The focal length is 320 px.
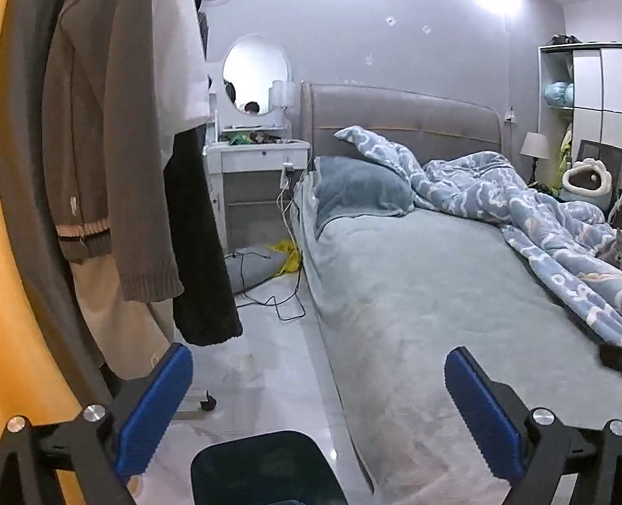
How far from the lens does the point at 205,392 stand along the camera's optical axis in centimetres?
82.2

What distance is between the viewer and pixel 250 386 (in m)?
0.95

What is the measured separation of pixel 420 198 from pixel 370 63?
1172 mm

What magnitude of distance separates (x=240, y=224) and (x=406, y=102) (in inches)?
54.17

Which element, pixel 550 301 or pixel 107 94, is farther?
pixel 550 301

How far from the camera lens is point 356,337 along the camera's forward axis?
0.68 m

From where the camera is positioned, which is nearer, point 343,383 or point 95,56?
point 95,56

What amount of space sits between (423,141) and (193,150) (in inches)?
67.62

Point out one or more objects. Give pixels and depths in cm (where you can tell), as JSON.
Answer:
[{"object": "grey cushion", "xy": [252, 265], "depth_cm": 158.7}, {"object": "blue patterned quilt", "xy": [551, 226], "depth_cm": 76.1}, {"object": "dark teal trash bin", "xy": [268, 489], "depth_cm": 53.8}, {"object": "bed", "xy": [412, 309], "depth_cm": 58.8}, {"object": "cat", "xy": [621, 250]}]

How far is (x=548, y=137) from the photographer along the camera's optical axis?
215.8 centimetres

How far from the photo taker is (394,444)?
0.41 meters

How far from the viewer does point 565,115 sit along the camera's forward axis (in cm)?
203.1

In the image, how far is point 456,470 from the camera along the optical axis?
0.28 metres

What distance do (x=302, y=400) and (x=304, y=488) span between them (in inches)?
14.34

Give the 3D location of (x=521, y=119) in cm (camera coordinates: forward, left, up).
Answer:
(211.4, -180.0, 116.0)

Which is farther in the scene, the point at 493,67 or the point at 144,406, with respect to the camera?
the point at 493,67

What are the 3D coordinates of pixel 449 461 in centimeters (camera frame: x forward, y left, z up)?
(30.0, -16.9, -25.6)

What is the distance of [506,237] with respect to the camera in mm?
938
